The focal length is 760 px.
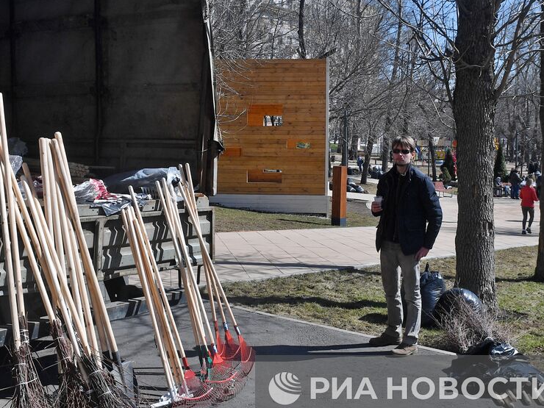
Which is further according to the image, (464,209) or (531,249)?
(531,249)

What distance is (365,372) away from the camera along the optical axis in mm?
5844

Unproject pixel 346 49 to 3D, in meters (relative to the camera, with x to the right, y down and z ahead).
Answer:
(2.87, -5.95, 29.05)

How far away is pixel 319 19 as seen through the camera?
30847 mm

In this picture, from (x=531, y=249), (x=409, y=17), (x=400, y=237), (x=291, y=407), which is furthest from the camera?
(x=531, y=249)

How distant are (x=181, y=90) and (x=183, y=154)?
57 centimetres

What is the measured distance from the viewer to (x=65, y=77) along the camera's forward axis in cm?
743

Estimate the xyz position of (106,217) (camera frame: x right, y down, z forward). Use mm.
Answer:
(-1109, 88, 5083)

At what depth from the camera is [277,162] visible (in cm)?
1901

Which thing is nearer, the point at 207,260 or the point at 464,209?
the point at 207,260

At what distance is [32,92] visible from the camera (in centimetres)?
770

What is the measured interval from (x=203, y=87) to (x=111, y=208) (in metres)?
1.84

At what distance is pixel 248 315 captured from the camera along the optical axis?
7.77 metres

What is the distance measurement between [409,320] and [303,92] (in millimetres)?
12963

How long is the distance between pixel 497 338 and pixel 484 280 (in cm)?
161

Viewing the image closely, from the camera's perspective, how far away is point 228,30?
20.0 meters

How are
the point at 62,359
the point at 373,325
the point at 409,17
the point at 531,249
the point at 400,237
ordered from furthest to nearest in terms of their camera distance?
the point at 531,249 → the point at 409,17 → the point at 373,325 → the point at 400,237 → the point at 62,359

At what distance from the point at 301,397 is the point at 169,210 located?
1603 millimetres

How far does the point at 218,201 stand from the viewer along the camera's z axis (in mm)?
19070

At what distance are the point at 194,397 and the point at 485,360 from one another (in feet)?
7.82

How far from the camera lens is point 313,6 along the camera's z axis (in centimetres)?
3198

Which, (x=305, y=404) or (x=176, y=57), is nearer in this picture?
(x=305, y=404)

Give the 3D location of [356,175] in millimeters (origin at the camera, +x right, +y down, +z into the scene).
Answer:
(5656, -1931, 50792)
